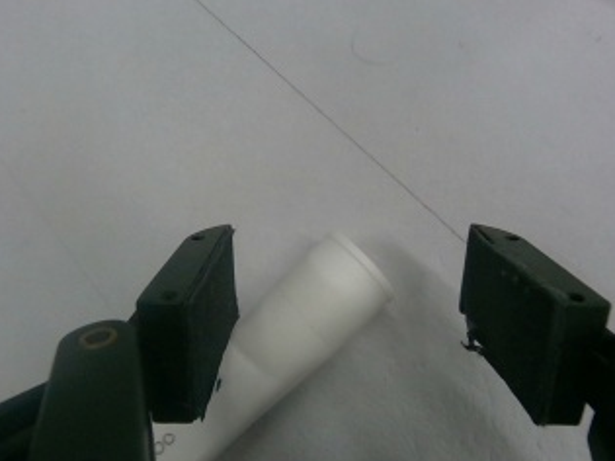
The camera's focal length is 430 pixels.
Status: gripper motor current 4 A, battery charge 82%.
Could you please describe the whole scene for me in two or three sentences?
A smooth white cylindrical object lies on a pale, whitish surface, reaching in from the bottom of the view. Two dark gripper fingers are visible on the left and right, with a gap between them. A thin dark line runs diagonally across the surface behind the object.
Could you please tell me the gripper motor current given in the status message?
It is 4 A.
Kindly provide the distance between the point at x=422, y=329 and the tube @ x=297, y=336.
4.0 cm
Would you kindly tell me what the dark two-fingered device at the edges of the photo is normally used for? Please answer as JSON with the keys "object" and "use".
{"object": "gripper", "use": "grasping and holding objects"}
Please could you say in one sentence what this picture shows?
The picture shows the open dark fingers of a gripper above a pale surface on which a white, rounded, tube-like object is lying.
